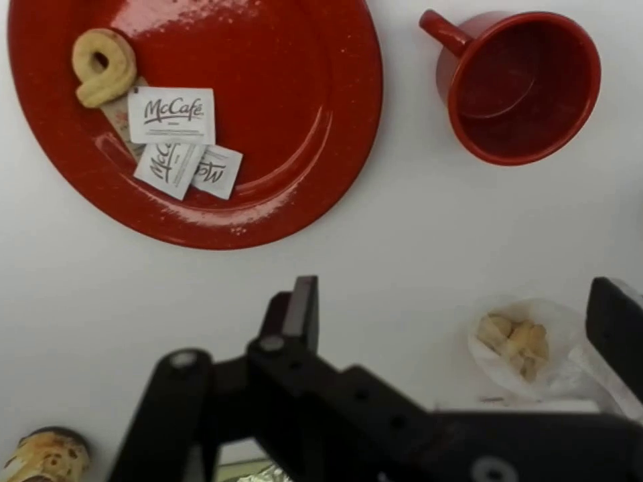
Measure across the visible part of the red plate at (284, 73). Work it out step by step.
Actual size ~ 25.8 cm
Opposite edges: (29, 124), (378, 124)
Apparent size = 378 - 29 = 349 px
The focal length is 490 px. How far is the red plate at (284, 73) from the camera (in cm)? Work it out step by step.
Distance = focal length * actual size / apparent size = 490 * 25.8 / 349 = 36.2 cm
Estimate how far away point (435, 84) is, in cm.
37.3
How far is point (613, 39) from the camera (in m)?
0.359
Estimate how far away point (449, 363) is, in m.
0.513
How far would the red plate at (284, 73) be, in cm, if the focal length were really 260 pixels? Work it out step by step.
Distance = focal length * actual size / apparent size = 260 * 25.8 / 349 = 19.2 cm
